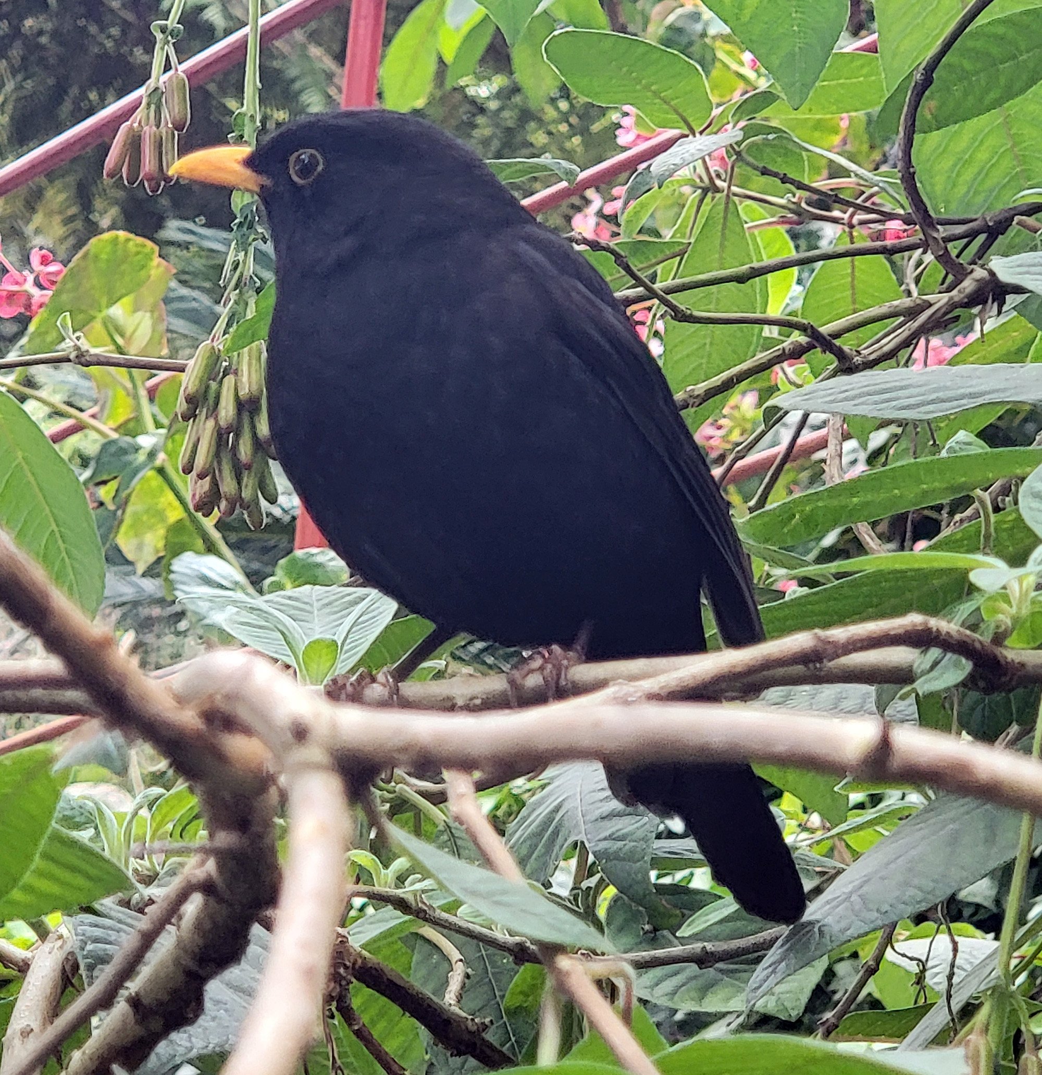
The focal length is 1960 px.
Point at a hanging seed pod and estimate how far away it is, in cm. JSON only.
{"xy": [197, 378], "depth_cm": 52.1}
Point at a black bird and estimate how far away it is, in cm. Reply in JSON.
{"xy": [494, 432], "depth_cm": 52.6}
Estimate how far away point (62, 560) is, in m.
0.440
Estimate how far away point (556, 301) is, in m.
0.560
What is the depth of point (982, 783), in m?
0.268
